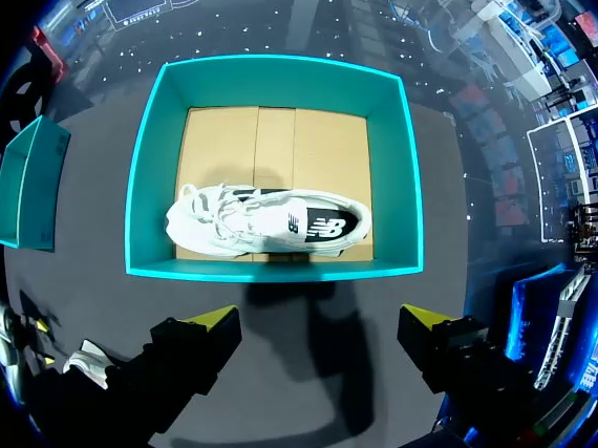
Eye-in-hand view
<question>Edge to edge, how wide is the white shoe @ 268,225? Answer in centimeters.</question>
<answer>7.7cm.</answer>
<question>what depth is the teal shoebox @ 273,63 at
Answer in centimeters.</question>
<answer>24.8cm.</answer>
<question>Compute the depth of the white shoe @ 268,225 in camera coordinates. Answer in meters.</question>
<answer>0.267m.</answer>
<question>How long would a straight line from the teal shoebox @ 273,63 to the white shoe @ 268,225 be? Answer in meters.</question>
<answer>0.233m.</answer>
